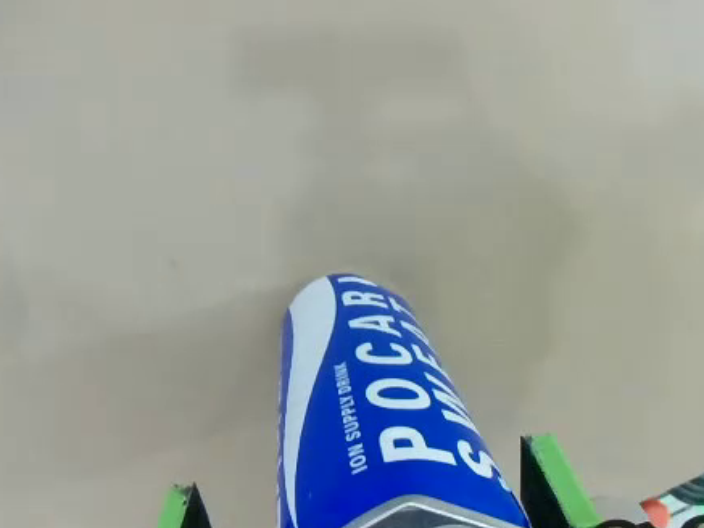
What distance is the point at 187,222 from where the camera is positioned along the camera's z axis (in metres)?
0.210

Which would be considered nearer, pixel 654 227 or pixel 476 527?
pixel 476 527

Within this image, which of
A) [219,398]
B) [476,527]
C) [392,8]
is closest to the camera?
[476,527]

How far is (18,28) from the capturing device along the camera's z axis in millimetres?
183

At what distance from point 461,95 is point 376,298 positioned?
8.5 cm

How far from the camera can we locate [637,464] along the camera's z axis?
0.872 ft

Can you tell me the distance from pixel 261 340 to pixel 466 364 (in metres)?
0.086

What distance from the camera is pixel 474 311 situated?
0.762 ft

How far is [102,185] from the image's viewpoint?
202 millimetres

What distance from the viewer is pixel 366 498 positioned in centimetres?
9.5

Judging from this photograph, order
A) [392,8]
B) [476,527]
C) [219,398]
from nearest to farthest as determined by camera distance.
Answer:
[476,527] → [392,8] → [219,398]

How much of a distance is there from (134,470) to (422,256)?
0.510 feet

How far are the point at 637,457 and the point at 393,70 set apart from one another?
223 millimetres

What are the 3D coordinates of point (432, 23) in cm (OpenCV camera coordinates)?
(2.9, -8.9, 20.2)

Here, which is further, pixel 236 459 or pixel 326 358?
pixel 236 459

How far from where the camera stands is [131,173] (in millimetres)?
203

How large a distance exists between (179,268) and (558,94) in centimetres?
16.1

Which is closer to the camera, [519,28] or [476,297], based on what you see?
[519,28]

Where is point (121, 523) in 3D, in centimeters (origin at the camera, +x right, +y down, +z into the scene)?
(-10.9, 12.1, 24.0)

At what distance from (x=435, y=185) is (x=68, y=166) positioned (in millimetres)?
139

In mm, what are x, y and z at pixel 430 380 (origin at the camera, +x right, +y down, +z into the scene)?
(19, 28, 135)

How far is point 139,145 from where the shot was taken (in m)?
0.201

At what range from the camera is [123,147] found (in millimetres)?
200
